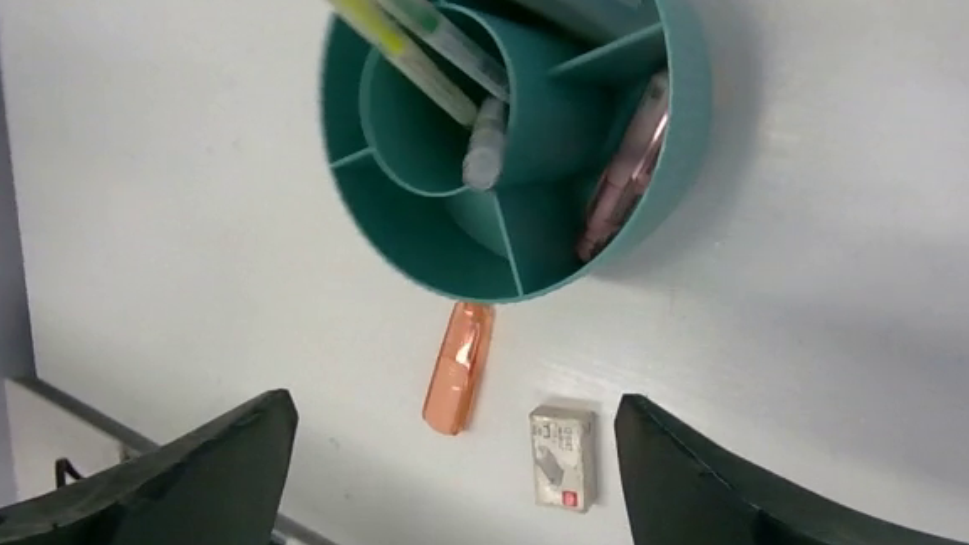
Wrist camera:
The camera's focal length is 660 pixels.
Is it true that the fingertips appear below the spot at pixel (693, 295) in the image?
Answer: Yes.
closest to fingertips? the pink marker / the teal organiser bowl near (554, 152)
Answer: The teal organiser bowl.
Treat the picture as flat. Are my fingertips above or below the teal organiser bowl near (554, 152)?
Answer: Below.
